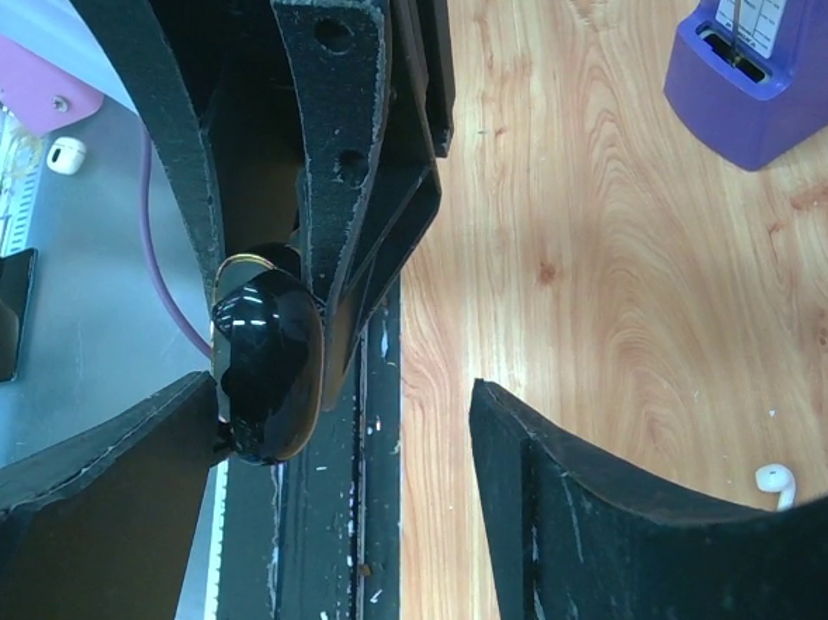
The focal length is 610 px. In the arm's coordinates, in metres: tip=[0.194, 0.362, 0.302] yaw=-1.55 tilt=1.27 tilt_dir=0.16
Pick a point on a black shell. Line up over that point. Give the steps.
Black shell: at (267, 363)
Where the gripper would land: (340, 390)
Error right in the image ≈ -0.011 m
Error up in the image ≈ 0.004 m
Image right, in the arm's axes = (cos(yaw), sin(yaw)) = (cos(-1.55), sin(-1.55)) = (0.021, -1.000)
Image up, in the arm's axes = (-sin(yaw), cos(yaw)) = (1.000, 0.021)
Move = error right × image right + error up × image up = -0.011 × (0.021, -1.000) + 0.004 × (1.000, 0.021) = (0.004, 0.011) m
New position = tip + move = (0.194, 0.362) + (0.004, 0.011) = (0.198, 0.373) m
Length of the move = √(0.004² + 0.011²) = 0.012 m
Lined up before moving (within 0.02 m)? 0.012 < 0.02, so yes
